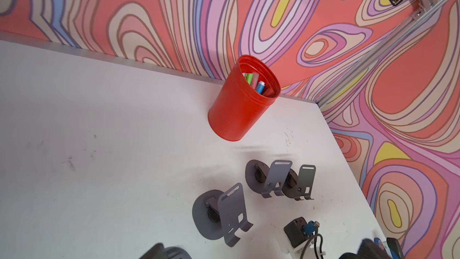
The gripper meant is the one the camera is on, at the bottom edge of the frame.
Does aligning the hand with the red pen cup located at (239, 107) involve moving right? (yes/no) no
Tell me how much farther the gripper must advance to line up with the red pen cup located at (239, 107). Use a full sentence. The axial distance from the jaws to the red pen cup located at (239, 107) is 31.2 cm.
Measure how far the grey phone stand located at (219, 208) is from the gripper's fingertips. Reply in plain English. Straight-line range from the fingertips to the grey phone stand located at (219, 208): 20.1 cm.
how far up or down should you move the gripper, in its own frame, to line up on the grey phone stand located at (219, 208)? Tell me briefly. Move 11.6 cm down.
